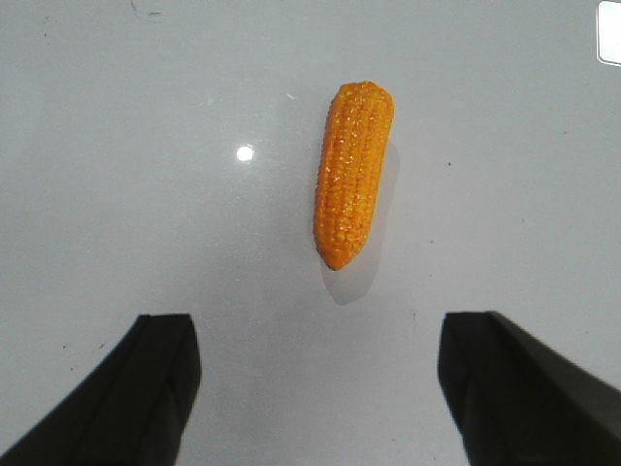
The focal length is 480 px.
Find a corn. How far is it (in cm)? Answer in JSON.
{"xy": [361, 112], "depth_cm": 32.7}
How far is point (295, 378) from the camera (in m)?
0.30
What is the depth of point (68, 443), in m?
0.07
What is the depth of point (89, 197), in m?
0.35
